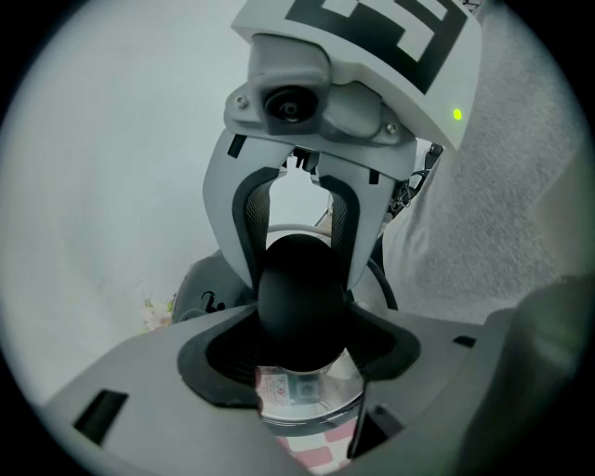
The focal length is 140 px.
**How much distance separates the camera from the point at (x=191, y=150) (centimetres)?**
It's roughly 30.9 cm from the lens.

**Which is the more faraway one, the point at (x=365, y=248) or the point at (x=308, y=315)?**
The point at (x=365, y=248), by depth.

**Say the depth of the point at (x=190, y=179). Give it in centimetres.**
Looks like 34.6 cm.

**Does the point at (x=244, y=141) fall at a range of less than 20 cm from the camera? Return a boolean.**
true

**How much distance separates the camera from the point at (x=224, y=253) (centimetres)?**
Maybe 10.8 cm.

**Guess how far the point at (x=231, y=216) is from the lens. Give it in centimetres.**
About 9.6 cm.

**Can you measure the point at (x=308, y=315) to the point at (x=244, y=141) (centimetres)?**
Approximately 11.5 cm.

